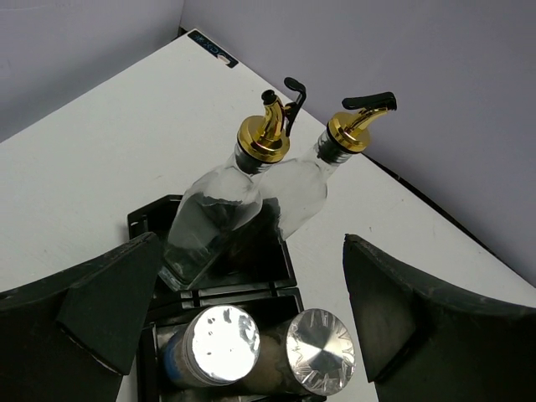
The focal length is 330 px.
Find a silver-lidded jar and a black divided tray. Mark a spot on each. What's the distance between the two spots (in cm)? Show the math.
Silver-lidded jar: pixel (216, 349), depth ≈ 24.9 cm
Black divided tray: pixel (265, 268), depth ≈ 43.2 cm
Difference in the image plane ≈ 4.7 cm
Depth difference = 43.2 - 24.9 = 18.3 cm
Distance = √(difference in the image plane² + depth difference²) = √(4.7² + 18.3²) = 18.9 cm
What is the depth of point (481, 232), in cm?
74.0
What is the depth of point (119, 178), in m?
0.442
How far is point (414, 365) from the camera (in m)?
0.077
